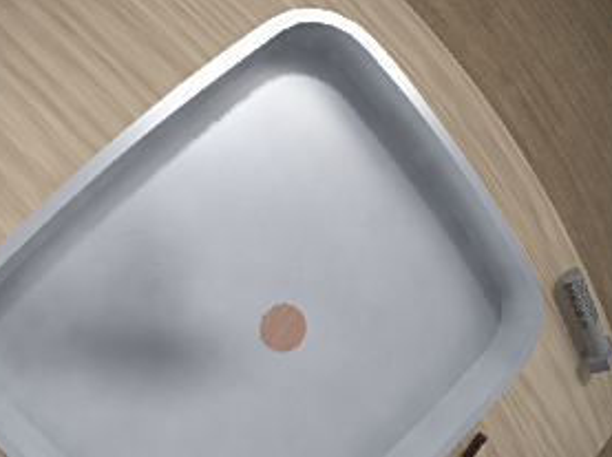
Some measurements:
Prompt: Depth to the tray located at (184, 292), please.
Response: 21.0 centimetres

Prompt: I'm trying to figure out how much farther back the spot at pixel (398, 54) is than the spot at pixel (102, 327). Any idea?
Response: 6.4 centimetres

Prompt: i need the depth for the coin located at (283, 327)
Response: 22.2 centimetres

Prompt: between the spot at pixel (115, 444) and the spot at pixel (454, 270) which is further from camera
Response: the spot at pixel (454, 270)

